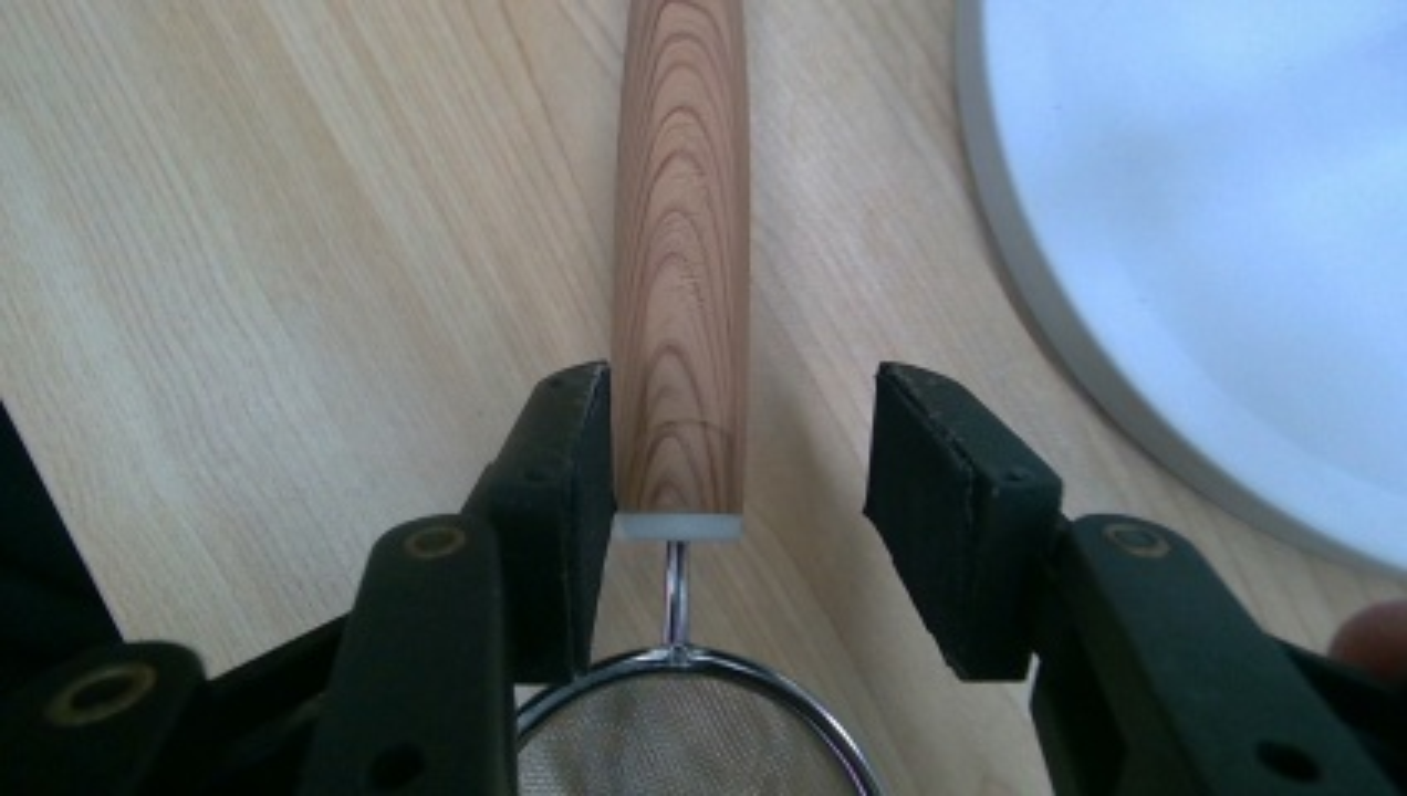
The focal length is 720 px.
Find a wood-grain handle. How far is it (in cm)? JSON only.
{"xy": [681, 170], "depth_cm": 12.4}
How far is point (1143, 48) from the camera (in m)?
0.129
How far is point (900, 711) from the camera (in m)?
0.133
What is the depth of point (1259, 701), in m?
0.050
